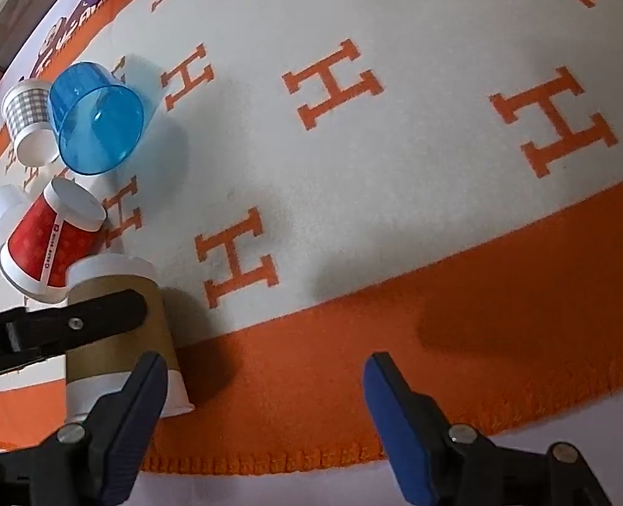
How much distance separates the camera from the surface at 560,228?
a. 129 millimetres b. 81 millimetres c. 204 millimetres
a
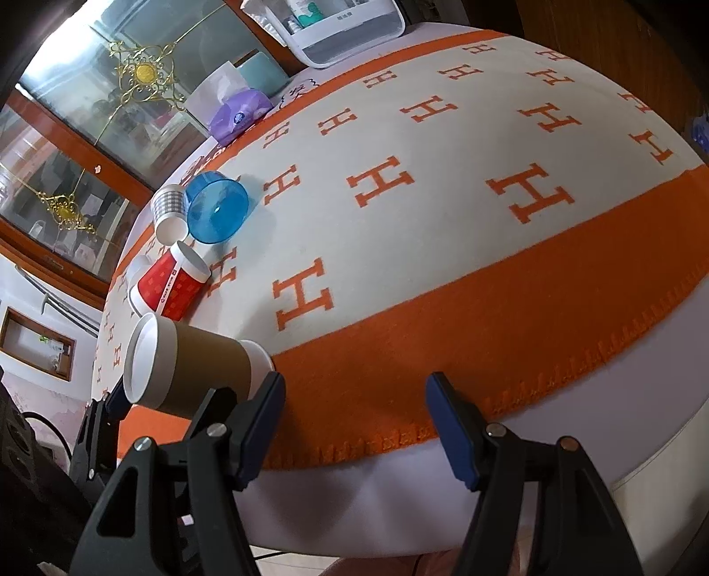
How much distance separates the camera from the surface at 467,98?
a. 414 millimetres b. 879 millimetres c. 195 millimetres d. 1867 millimetres
c
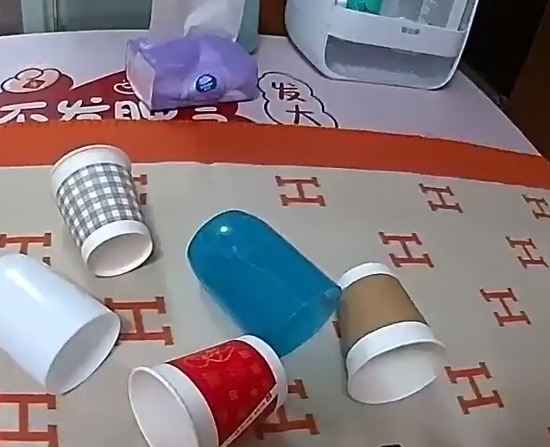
How much distance separates the camera from the surface at 63,73?
a. 609 millimetres b. 198 millimetres c. 348 millimetres
a
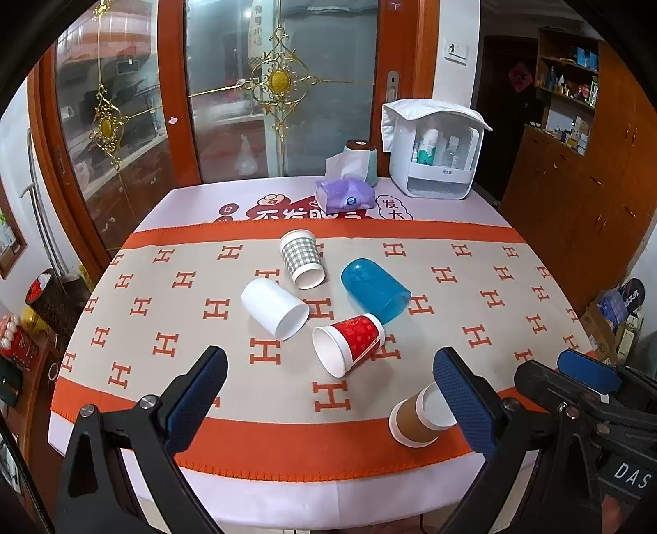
How much distance separates the camera from the surface at 329,461?
a. 159 millimetres b. 243 millimetres
b
